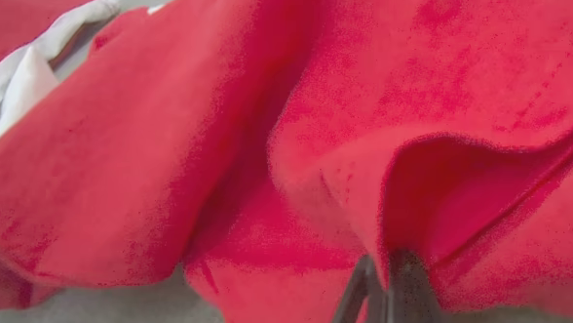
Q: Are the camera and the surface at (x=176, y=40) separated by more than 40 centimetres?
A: No
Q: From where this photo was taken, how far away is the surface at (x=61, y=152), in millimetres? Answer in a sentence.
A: The estimated depth of the surface at (x=61, y=152) from the camera is 171 millimetres.
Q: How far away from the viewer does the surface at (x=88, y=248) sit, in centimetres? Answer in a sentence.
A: The range from the camera to the surface at (x=88, y=248) is 15.5 centimetres.
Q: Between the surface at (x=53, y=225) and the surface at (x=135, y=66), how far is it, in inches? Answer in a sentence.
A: A string stretched from the surface at (x=135, y=66) to the surface at (x=53, y=225) would measure 2.3 inches.
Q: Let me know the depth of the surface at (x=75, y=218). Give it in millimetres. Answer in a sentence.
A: The range from the camera to the surface at (x=75, y=218) is 163 millimetres.
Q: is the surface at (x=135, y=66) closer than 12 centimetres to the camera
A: No
